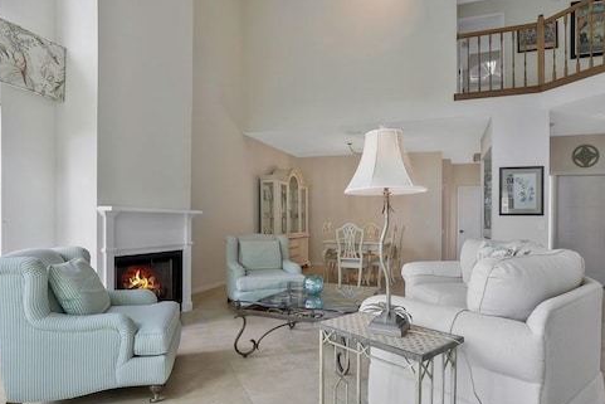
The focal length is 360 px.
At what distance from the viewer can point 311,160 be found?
8.05 m

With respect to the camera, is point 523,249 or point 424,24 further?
point 424,24

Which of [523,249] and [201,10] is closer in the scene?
[523,249]

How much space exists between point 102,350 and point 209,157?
3.53m

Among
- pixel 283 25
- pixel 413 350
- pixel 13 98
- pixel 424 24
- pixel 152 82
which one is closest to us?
pixel 413 350

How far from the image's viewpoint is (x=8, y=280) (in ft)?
6.46

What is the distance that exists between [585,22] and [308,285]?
5.60m

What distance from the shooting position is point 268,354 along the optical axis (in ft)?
9.35

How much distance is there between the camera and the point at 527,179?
424cm

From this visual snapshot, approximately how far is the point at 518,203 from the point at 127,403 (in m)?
4.45

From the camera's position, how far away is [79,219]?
137 inches

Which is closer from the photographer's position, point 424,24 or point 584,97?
point 584,97

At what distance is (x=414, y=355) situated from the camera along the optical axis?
1206mm

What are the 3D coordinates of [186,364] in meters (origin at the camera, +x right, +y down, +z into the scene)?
(-0.86, 1.23, 2.68)

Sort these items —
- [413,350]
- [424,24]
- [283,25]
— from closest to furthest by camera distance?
[413,350] → [424,24] → [283,25]

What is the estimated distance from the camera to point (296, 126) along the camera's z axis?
559cm

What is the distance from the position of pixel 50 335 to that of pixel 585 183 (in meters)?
6.96

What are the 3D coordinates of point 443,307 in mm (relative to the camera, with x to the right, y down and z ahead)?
(663, 498, 1611)

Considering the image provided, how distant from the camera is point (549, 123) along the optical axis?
4.34 meters

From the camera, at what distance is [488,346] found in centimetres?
136

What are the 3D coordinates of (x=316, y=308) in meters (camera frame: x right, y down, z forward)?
(0.12, 0.85, 2.77)

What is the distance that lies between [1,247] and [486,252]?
388cm

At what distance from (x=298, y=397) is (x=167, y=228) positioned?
2635mm
